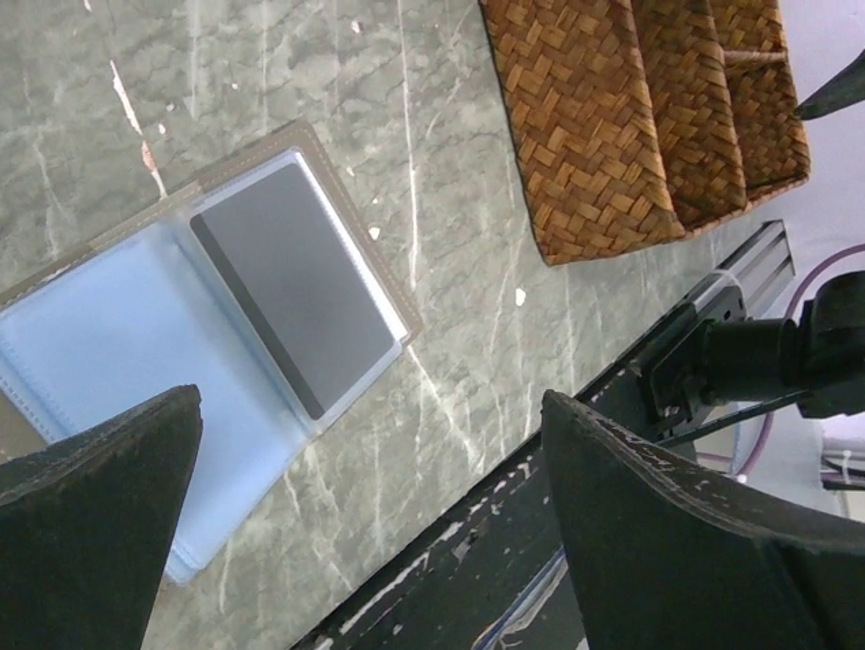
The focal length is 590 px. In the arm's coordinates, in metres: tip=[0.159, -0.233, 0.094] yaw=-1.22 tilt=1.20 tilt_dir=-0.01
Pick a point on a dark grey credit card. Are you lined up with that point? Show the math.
Dark grey credit card: at (294, 288)
Where the gripper would land if lowered straight down: (237, 406)
Gap right in the image ≈ 0.019 m
Gap up in the image ≈ 0.044 m
Image right, in the arm's axes = (cos(yaw), sin(yaw)) = (cos(-1.22), sin(-1.22)) = (0.344, -0.939)
Image up, in the arm's axes = (-sin(yaw), cos(yaw)) = (0.939, 0.344)
Move = gap right × image right + gap up × image up = 0.019 × (0.344, -0.939) + 0.044 × (0.939, 0.344) = (0.048, -0.003) m
Goal = tip + move = (0.159, -0.233) + (0.048, -0.003) = (0.207, -0.236) m
Length of the move = √(0.048² + (-0.003)²) = 0.048 m
Lined up (within 0.02 m)? 0.048 ≥ 0.02, so no
